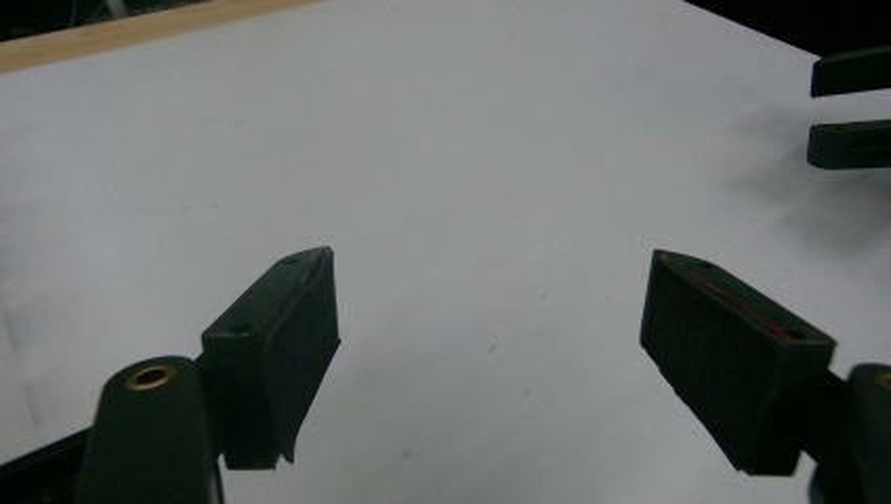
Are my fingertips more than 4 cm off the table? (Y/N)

Y

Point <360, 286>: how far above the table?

0.0 cm

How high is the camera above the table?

17.0 cm

